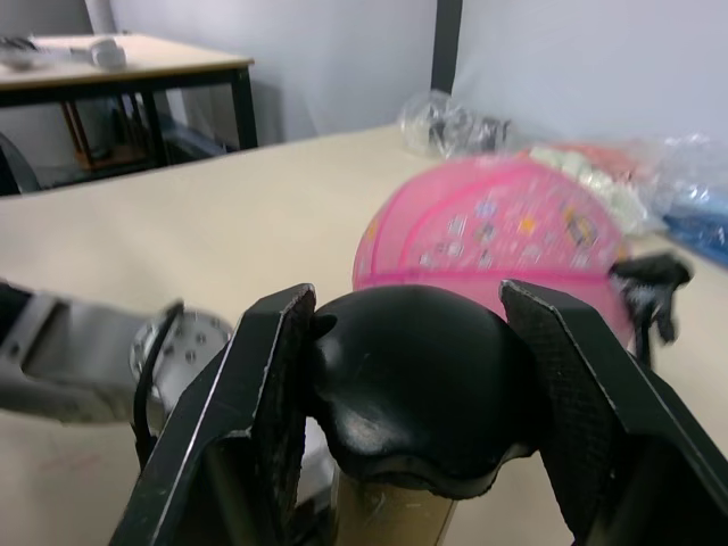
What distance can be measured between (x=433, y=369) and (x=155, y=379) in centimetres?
20.2

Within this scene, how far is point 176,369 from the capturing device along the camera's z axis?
0.236m

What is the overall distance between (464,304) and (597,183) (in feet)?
1.741

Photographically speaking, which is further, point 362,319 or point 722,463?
point 362,319

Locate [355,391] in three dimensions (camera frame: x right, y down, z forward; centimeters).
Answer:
(-0.1, 2.0, 7.2)

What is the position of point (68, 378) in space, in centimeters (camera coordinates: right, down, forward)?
(-15.2, 5.5, 22.7)

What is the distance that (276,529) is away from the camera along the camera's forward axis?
66 mm

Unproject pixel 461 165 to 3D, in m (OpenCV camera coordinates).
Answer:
(0.059, -0.064, 0.270)

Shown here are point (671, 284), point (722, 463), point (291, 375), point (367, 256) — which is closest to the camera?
point (722, 463)

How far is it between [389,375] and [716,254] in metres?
0.554

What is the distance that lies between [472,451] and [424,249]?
178 millimetres

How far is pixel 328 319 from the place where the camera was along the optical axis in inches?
3.43

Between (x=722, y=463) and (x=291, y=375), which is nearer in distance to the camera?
(x=722, y=463)

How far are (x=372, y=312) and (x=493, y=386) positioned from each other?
0.083ft

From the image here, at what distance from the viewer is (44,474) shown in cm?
27.1

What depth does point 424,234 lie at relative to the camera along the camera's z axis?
0.793 ft

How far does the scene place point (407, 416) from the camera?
0.224 feet

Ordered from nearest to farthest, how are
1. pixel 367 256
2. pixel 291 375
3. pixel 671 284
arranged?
pixel 291 375, pixel 671 284, pixel 367 256

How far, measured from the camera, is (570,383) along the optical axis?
0.223 ft

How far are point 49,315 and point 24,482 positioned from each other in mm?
116

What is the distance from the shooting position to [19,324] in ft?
0.731

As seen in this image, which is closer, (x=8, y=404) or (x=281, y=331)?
(x=281, y=331)

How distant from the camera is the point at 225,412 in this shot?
6.0 centimetres
